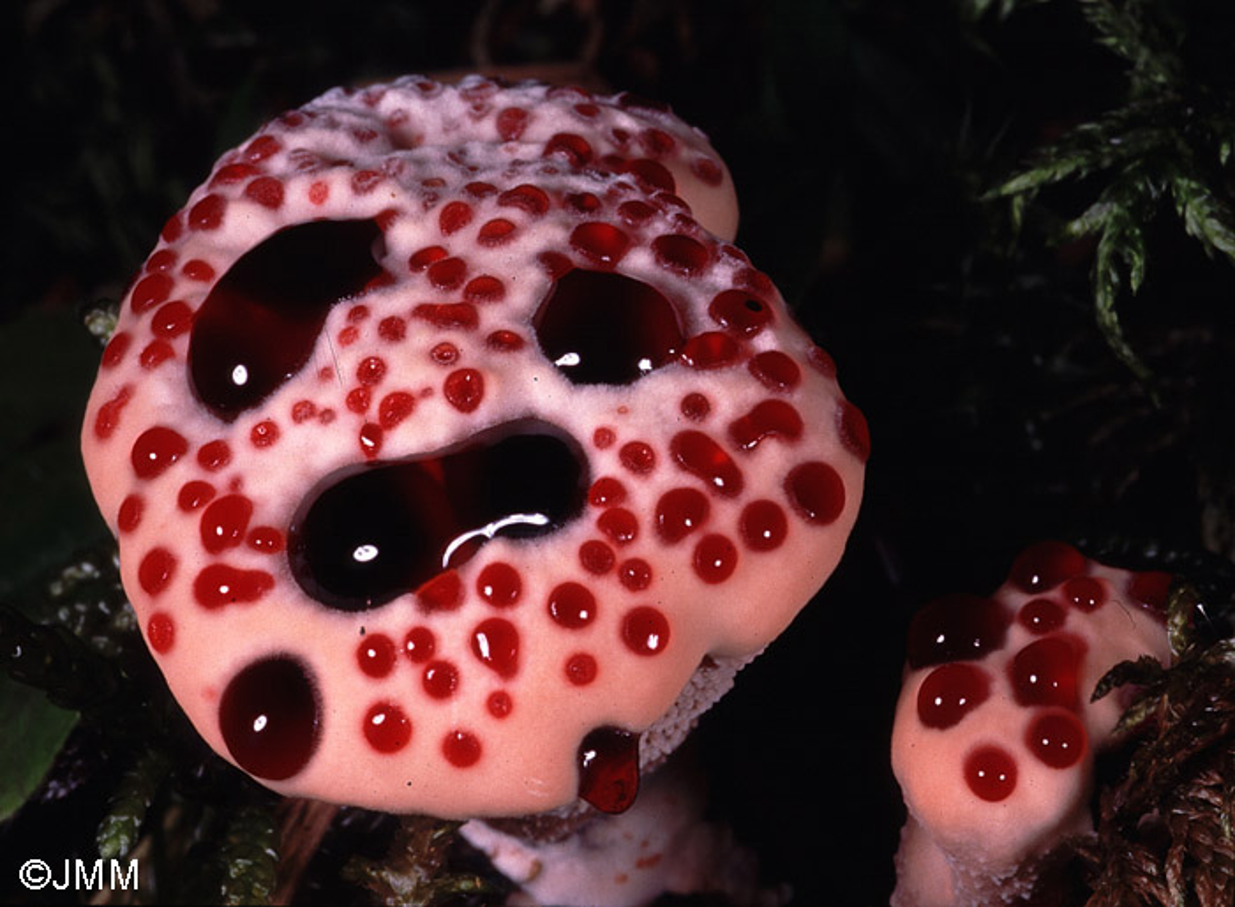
- Need depth of the glossy red droplet at (270,717) from the camera.
- around 89 mm
- Need depth of the hydnellum peckii mushroom at (464,449) from the camera.
- around 92 mm
- Need depth of the red liquid droplet at (276,309) from the camera.
- around 98 mm
